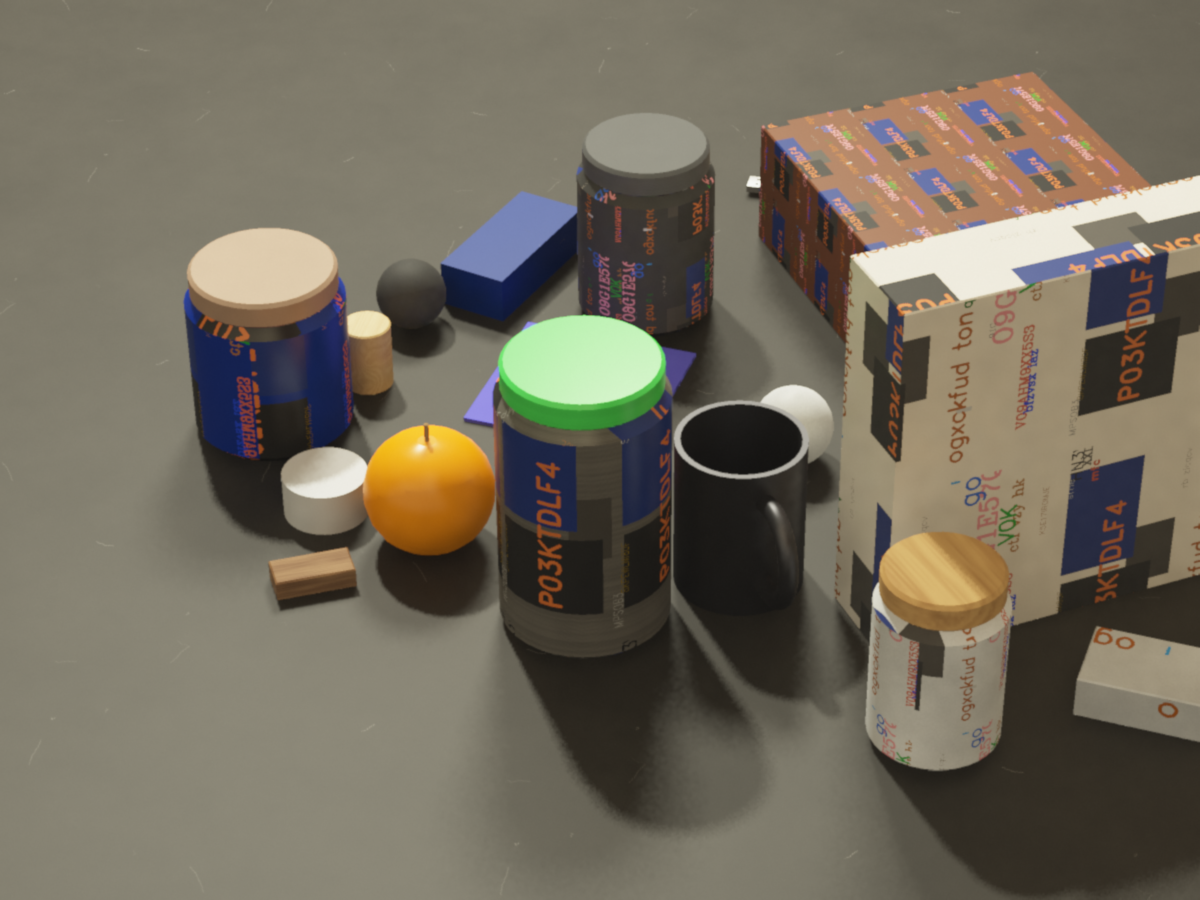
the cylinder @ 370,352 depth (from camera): 1.7 metres.
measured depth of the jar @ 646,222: 1.7 metres.
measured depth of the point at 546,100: 2.0 metres.
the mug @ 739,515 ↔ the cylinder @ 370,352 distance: 0.3 metres.
